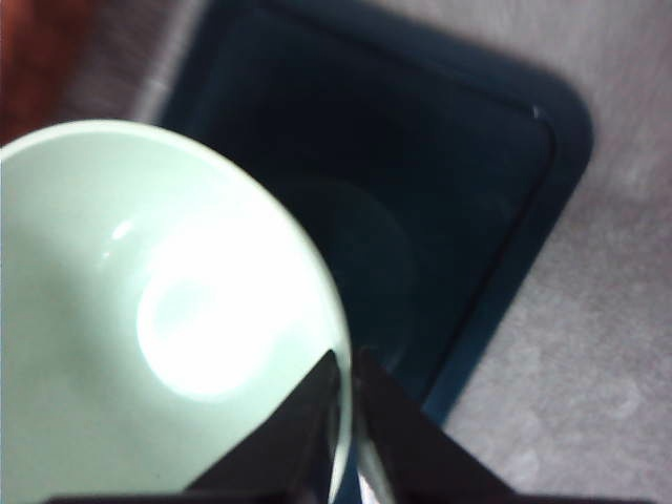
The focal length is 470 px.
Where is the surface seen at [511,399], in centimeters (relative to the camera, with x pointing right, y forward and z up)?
(6.2, 17.7, -5.5)

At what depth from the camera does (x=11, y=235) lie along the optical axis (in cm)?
13.7

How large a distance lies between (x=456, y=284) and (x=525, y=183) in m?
0.043

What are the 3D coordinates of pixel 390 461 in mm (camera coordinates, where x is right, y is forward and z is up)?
(7, 74, -33)

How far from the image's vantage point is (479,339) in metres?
0.175

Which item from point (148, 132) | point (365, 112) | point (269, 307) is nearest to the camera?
point (148, 132)

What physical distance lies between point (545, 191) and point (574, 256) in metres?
0.026

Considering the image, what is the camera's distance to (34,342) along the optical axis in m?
0.153

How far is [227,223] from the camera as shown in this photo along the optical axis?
149 millimetres

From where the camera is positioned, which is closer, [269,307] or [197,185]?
[197,185]

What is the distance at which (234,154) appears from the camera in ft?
0.642

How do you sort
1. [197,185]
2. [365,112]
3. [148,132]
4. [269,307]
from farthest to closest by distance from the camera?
1. [365,112]
2. [269,307]
3. [197,185]
4. [148,132]

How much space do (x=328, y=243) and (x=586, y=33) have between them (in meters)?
0.118

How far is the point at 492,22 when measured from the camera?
0.171m

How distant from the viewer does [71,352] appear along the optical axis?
0.162 meters

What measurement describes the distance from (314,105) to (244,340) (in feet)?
0.308

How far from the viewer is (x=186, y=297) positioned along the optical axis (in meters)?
0.169

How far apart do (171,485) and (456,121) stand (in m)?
0.156

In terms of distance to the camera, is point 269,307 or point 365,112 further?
point 365,112

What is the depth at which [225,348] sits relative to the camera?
0.551ft

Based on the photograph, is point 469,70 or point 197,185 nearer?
point 197,185

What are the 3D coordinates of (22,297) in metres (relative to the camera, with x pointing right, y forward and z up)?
(-0.100, 0.148, -0.015)

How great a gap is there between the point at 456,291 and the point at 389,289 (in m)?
0.025
